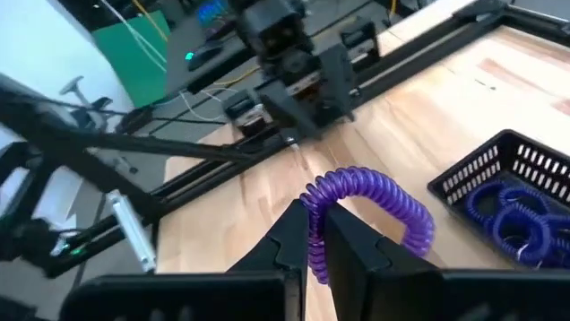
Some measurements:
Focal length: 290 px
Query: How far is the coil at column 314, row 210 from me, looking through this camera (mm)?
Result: The coil at column 314, row 210 sits about 97mm away.
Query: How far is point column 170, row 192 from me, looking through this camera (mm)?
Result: Point column 170, row 192 sits about 612mm away.
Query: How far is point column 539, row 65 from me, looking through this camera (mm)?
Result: Point column 539, row 65 sits about 410mm away.
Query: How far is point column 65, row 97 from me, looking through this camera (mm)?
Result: Point column 65, row 97 sits about 2793mm away.
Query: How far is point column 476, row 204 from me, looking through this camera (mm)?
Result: Point column 476, row 204 sits about 322mm away.
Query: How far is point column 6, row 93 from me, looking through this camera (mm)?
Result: Point column 6, row 93 sits about 401mm away.
